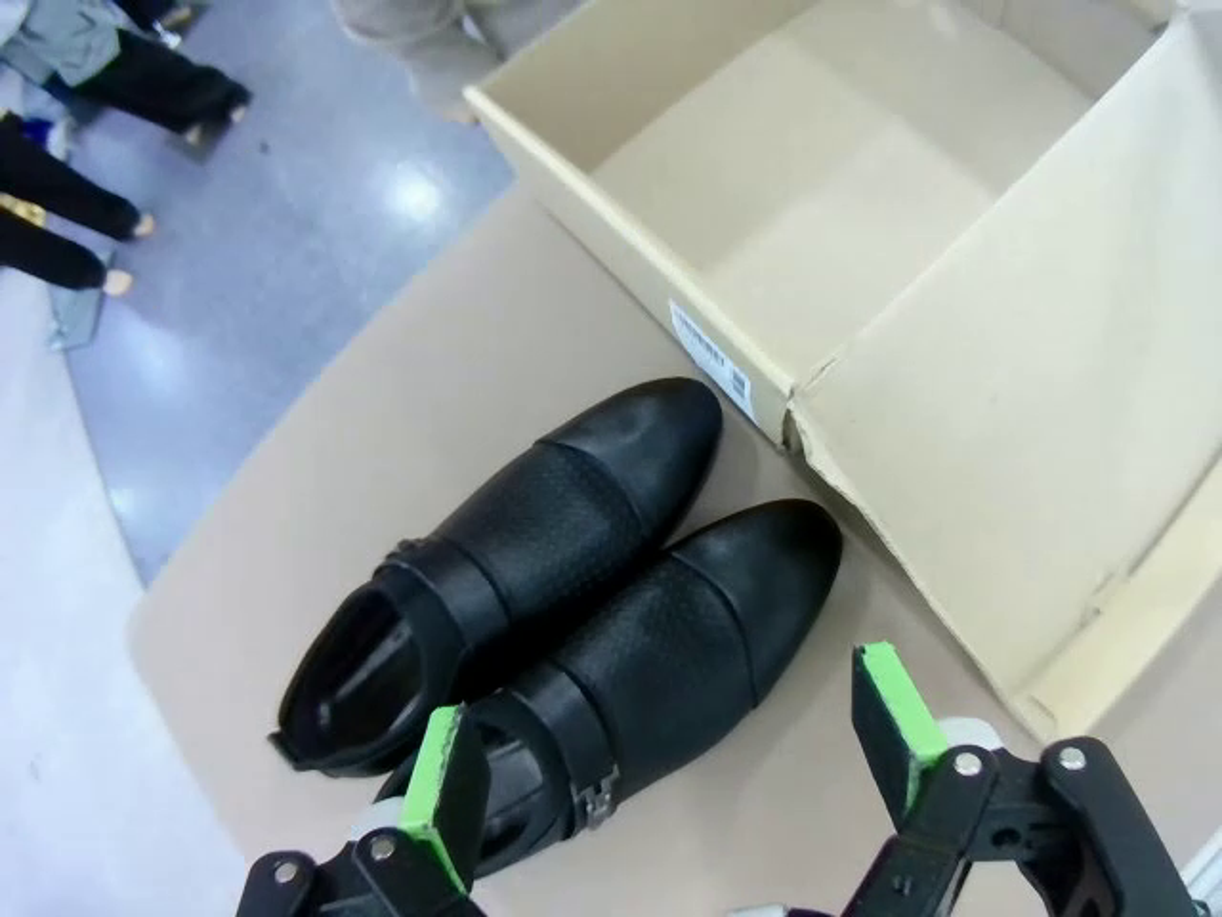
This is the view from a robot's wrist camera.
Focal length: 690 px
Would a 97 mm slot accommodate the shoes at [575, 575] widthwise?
yes

